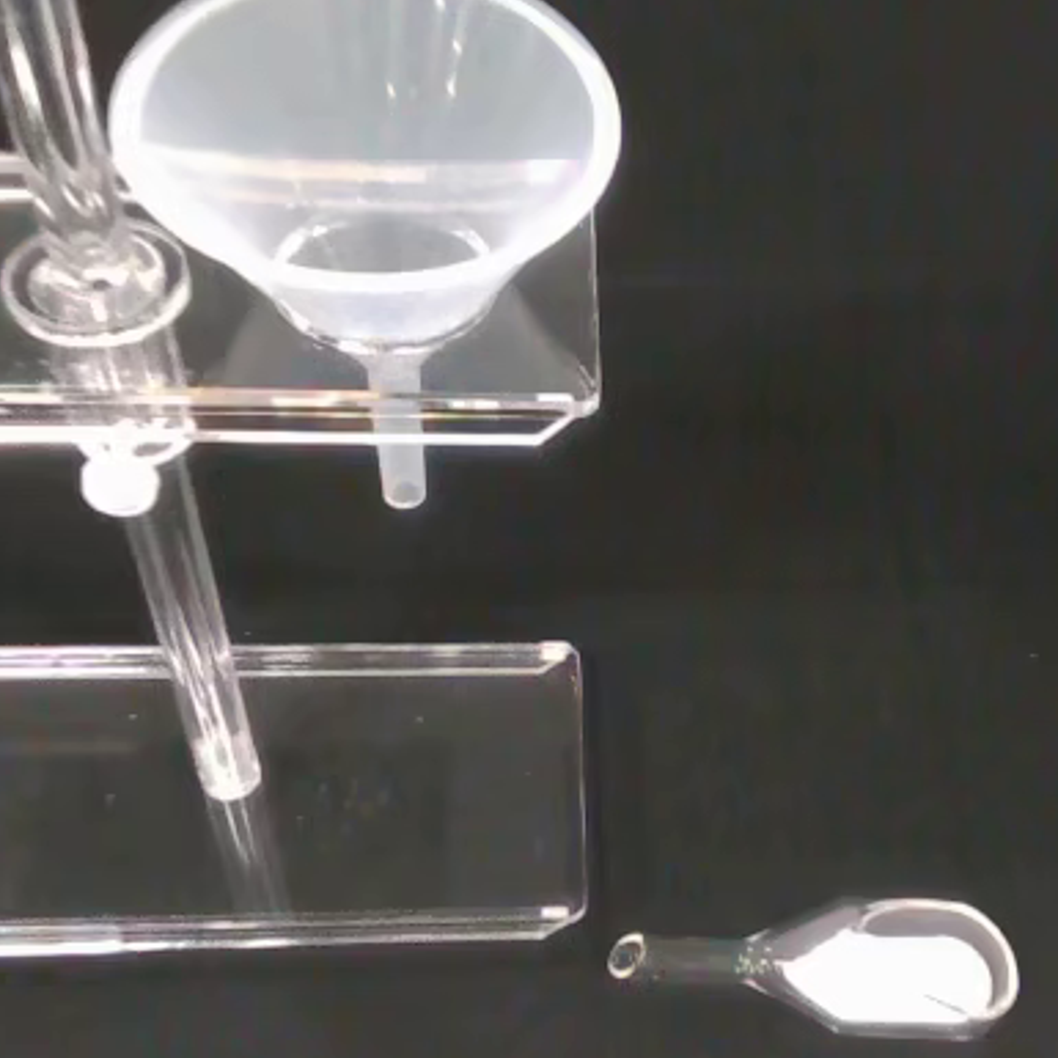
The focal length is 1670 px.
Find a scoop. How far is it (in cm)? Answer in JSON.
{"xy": [872, 965], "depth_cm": 44.9}
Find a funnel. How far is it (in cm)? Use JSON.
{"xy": [364, 147], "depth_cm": 33.4}
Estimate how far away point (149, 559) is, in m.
0.390
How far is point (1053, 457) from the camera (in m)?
0.585
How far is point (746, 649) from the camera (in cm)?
52.2
